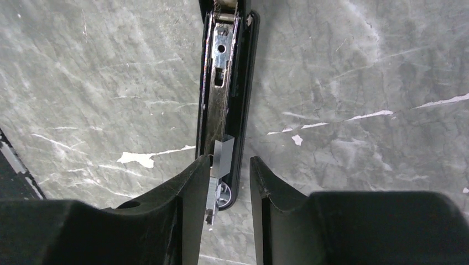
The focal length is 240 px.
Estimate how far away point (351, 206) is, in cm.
3.3
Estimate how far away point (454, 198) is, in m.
0.17
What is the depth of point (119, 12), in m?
0.16
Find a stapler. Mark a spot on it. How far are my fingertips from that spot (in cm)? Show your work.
Where the fingertips would meet: at (229, 161), depth ~ 14.9 cm
Stapler: at (230, 19), depth ~ 12.4 cm
Forward = object depth - fingertip depth = 12.4 - 14.9 = -2.5 cm
Right of the fingertips ~ 0.1 cm
Down from the fingertips ~ -7.7 cm
Total distance = sqrt(forward**2 + right**2 + down**2) = sqrt((-2.5)**2 + 0.1**2 + (-7.7)**2) = 8.1 cm
